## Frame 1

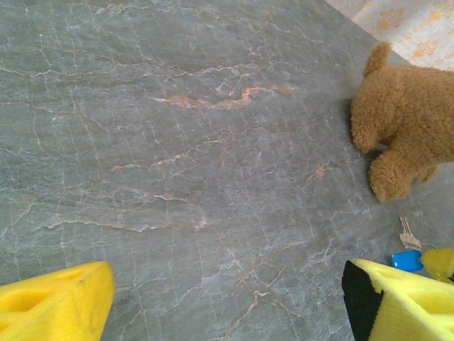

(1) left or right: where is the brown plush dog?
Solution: right
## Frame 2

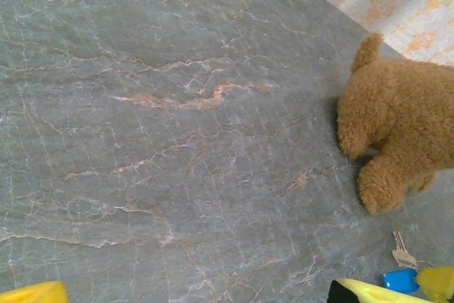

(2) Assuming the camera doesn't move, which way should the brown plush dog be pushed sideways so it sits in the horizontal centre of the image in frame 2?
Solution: left
